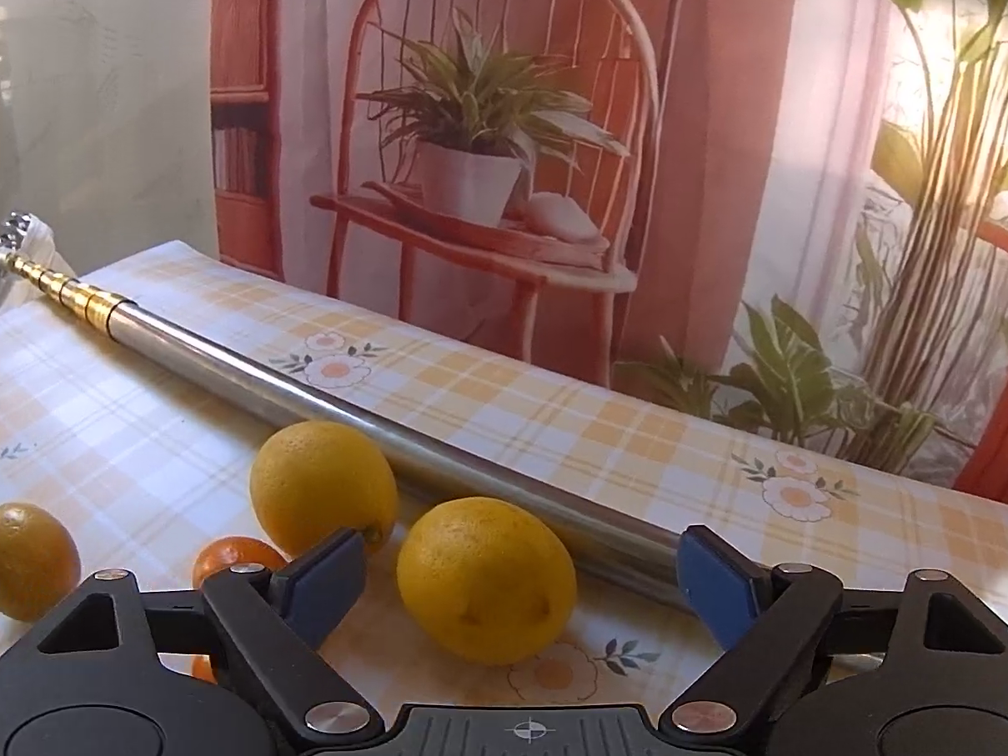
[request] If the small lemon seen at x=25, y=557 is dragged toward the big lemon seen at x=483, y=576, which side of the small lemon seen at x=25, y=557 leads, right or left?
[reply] Right.
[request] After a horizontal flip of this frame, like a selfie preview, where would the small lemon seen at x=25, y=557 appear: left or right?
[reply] Right.
